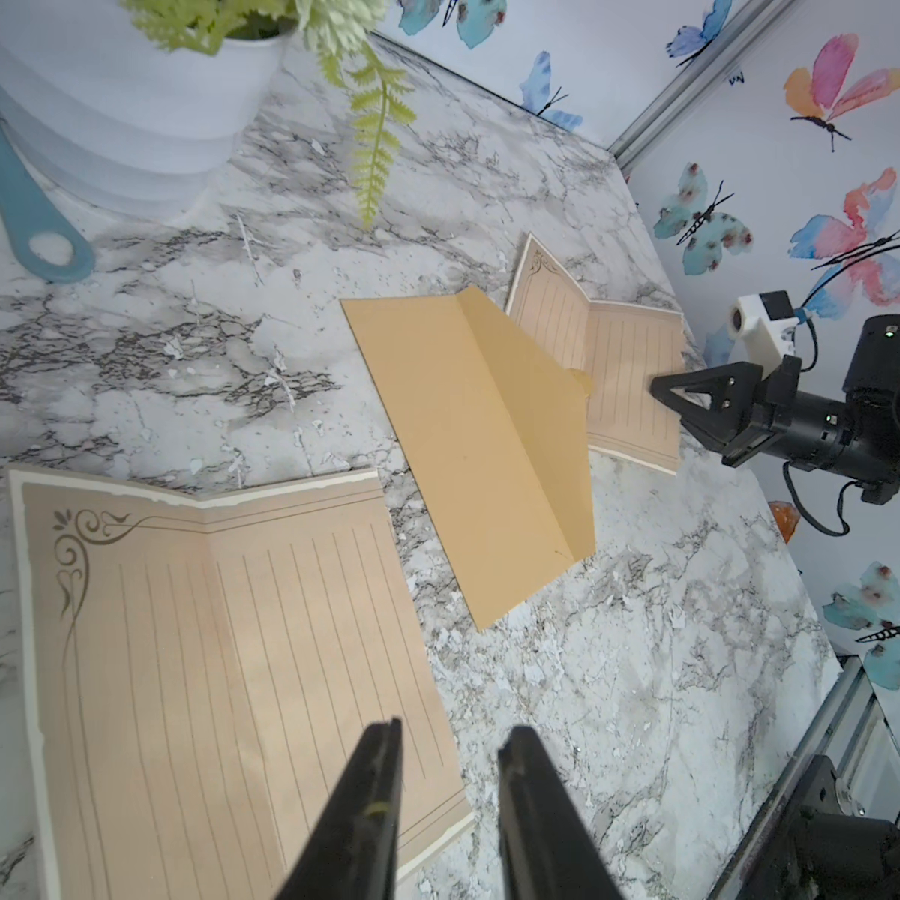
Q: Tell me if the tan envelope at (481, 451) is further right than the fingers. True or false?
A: true
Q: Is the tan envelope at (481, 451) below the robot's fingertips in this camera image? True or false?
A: False.
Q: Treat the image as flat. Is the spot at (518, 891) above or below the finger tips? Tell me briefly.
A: The spot at (518, 891) appears below the finger tips in the image.
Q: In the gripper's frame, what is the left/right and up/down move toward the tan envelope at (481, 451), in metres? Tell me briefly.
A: The gripper should go 0.027 meters right and 0.073 meters down.
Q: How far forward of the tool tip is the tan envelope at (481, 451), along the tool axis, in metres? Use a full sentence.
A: Depth-wise, along the approach, the tan envelope at (481, 451) lies in front of the fingers by 0.267 meters.
